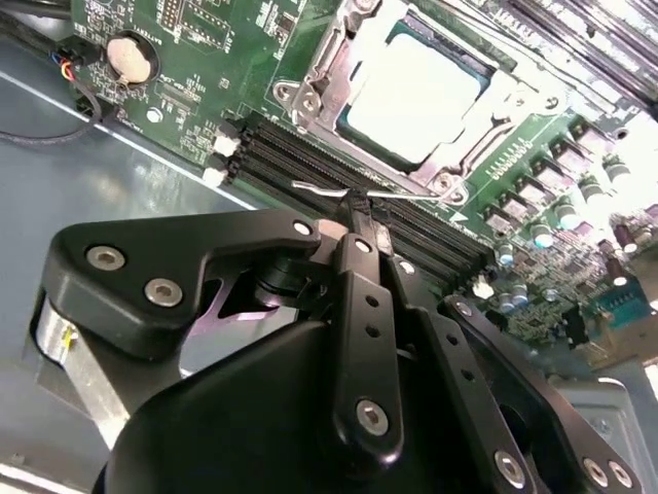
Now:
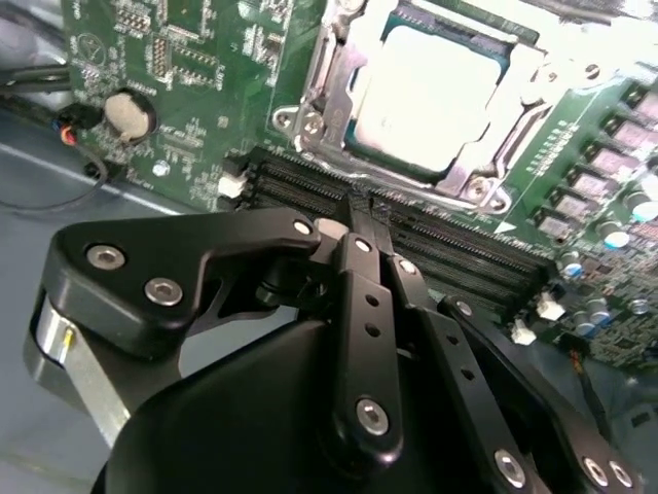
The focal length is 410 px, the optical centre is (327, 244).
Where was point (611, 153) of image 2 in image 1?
[553, 171]
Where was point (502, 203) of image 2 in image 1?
[460, 197]
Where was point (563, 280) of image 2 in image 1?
[497, 267]
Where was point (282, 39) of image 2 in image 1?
[295, 19]
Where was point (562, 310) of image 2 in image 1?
[492, 291]
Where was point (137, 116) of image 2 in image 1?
[139, 63]
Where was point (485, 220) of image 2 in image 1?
[444, 209]
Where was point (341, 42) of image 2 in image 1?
[350, 36]
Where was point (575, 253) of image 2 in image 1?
[510, 246]
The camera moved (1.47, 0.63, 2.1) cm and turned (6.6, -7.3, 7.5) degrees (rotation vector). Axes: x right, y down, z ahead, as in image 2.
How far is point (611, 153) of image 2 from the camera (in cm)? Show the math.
Match in image 1: (553, 171)
Lens distortion: small
Corrected for the turn = (553, 171) rotated by (-6.6, 7.3, -7.5) degrees = (612, 181)
Parallax in y = 181 - 153 = 28 px
Pixels from centre = 181 - 244 = -63 px
Depth = (focal length · move down - pixels from centre · move ahead) / parallax = (410 · 0.63 - (-63) · 2.1) / 28 = (258.3 - (-132.3)) / 28 = 390.6 / 28 = 14.0 cm
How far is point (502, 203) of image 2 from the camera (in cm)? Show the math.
Match in image 1: (460, 197)
Lens distortion: small
Corrected for the turn = (460, 197) rotated by (-6.6, 7.3, -7.5) degrees = (514, 222)
Parallax in y = 222 - 203 = 19 px
Pixels from centre = 222 - 244 = -22 px
Depth = (focal length · move down - pixels from centre · move ahead) / parallax = (410 · 0.63 - (-22) · 2.1) / 19 = (258.3 - (-46.2)) / 19 = 304.5 / 19 = 16.0 cm
